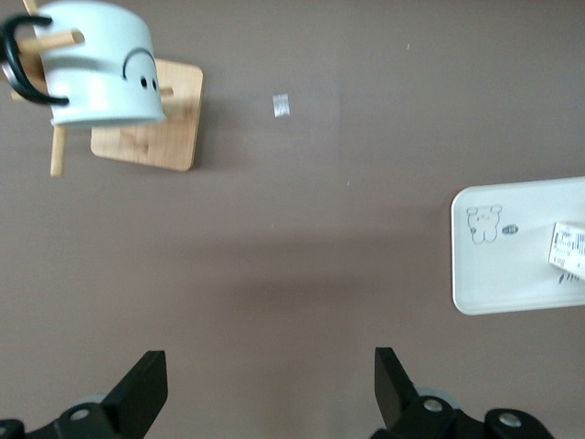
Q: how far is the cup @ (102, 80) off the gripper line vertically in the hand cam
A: up: 165 millimeters
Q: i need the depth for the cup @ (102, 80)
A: 278 millimeters
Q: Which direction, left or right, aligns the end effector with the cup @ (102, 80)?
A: left
